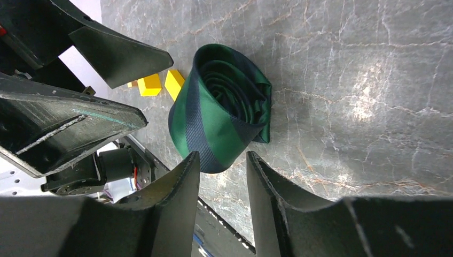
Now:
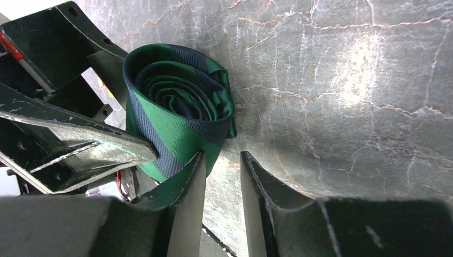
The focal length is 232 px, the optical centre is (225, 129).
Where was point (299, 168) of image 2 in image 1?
[320, 160]
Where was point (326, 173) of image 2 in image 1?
[343, 163]
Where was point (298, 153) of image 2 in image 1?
[320, 147]
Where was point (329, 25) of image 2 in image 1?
[353, 43]
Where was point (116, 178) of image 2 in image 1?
[133, 174]
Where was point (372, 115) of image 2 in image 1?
[385, 114]
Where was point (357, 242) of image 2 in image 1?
on the gripper
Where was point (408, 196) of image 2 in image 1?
[412, 179]
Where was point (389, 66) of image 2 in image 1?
[400, 76]
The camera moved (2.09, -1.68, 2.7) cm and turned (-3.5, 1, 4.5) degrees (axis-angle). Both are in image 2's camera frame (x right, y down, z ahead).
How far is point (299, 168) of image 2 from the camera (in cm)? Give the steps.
Match in image 1: (320, 160)
Lens distortion: small
With the camera's turn undone = (320, 160) rotated by (3.5, -1, -4.5) degrees = (316, 138)
Disparity in y = 138 - 168 = -30 px
Pixels from centre = 138 - 129 = 9 px
Depth = (focal length * move down - pixels from centre * move ahead) / disparity = (232 * (-1.68) - 9 * 2.7) / (-30) = (-389.76 - 24.3) / (-30) = -414.06 / (-30) = 13.8 cm
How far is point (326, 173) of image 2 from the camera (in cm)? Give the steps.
Match in image 1: (343, 163)
Lens distortion: small
With the camera's turn undone = (343, 163) rotated by (3.5, -1, -4.5) degrees = (339, 139)
Disparity in y = 139 - 173 = -34 px
Pixels from centre = 139 - 129 = 10 px
Depth = (focal length * move down - pixels from centre * move ahead) / disparity = (232 * (-1.68) - 10 * 2.7) / (-34) = (-389.76 - 27) / (-34) = -416.76 / (-34) = 12.3 cm
